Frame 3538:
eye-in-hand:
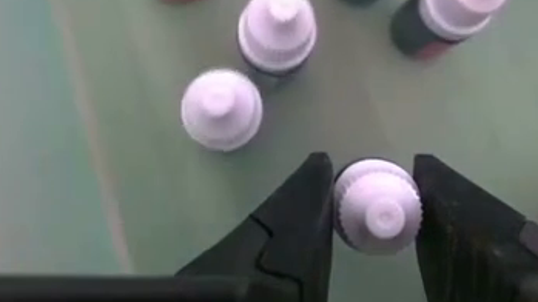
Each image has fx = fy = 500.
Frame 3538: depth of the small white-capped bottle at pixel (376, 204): 85 millimeters
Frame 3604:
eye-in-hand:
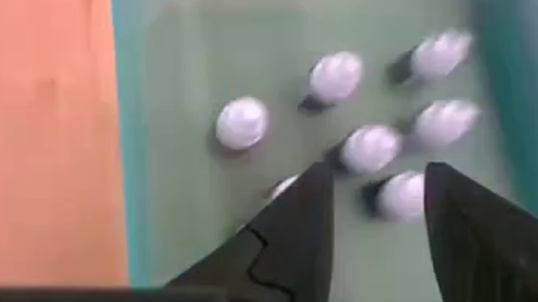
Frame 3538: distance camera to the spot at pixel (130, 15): 138 millimeters
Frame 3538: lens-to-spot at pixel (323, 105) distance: 139 millimeters
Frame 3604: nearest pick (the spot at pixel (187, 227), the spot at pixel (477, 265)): the spot at pixel (477, 265)
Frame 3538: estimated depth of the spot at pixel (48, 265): 135 millimeters
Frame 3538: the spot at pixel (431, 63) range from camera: 141 millimeters
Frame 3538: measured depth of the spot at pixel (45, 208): 136 millimeters
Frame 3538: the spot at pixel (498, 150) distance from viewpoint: 140 millimeters
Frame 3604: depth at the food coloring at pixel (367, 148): 192 millimeters
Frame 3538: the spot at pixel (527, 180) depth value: 141 millimeters
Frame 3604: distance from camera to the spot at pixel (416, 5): 247 millimeters
